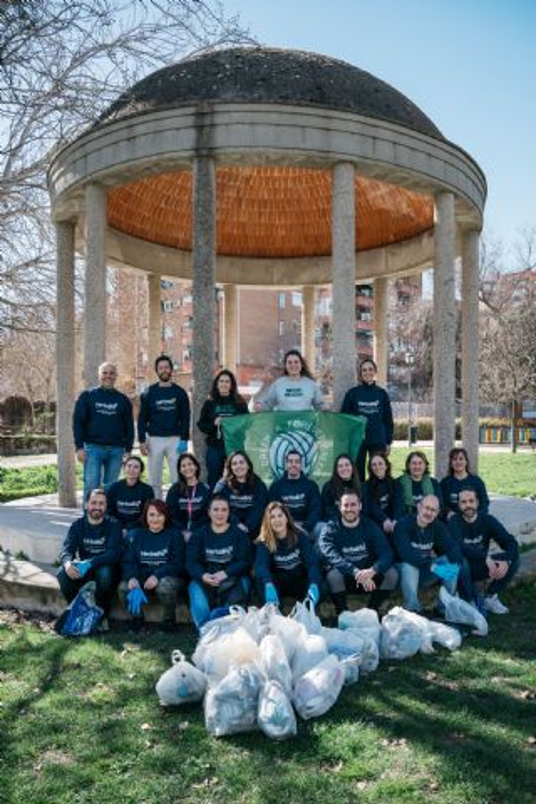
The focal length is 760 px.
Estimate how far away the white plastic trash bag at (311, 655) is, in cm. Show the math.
Edges: (291, 672), (325, 641)
True size: about 29.8 cm
Apparent size = sqrt((325 - 291)^2 + (672 - 641)^2) = 46 px
Distance from the camera = focal length * true size / apparent size = 760 * 29.8 / 46 = 492.3 cm
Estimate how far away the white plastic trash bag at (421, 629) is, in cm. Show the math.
Edges: (402, 608), (429, 653)
True size: about 41.3 cm
Apparent size = sqrt((429 - 402)^2 + (653 - 608)^2) = 52 px
Distance from the camera = focal length * true size / apparent size = 760 * 41.3 / 52 = 603.6 cm
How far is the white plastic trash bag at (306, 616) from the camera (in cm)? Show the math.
Edges: (294, 605), (321, 629)
True size: about 25.5 cm
Apparent size = sqrt((321 - 294)^2 + (629 - 605)^2) = 36 px
Distance from the camera = focal length * true size / apparent size = 760 * 25.5 / 36 = 538.3 cm
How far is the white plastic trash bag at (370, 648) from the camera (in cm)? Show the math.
Edges: (369, 628), (370, 674)
True size: about 33.2 cm
Apparent size = sqrt((370 - 369)^2 + (674 - 628)^2) = 46 px
Distance from the camera = focal length * true size / apparent size = 760 * 33.2 / 46 = 548.5 cm
